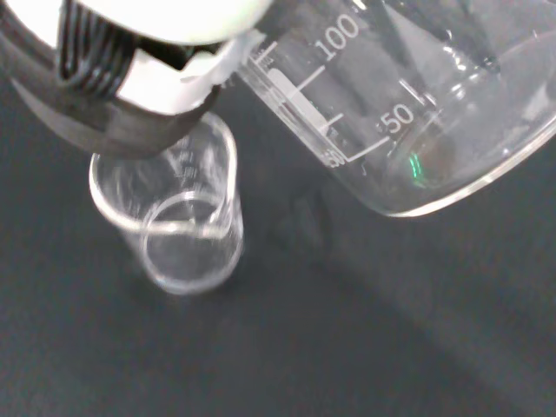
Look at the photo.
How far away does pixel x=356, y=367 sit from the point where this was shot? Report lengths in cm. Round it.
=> 31
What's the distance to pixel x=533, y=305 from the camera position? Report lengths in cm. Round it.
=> 33
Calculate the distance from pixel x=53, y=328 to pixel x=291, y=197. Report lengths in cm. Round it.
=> 17
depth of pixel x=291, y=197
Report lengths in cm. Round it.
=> 36
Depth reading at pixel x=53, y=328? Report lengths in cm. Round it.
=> 32
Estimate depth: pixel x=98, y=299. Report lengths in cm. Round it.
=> 33
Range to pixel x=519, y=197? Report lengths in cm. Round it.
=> 36
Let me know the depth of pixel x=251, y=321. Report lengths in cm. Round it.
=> 32
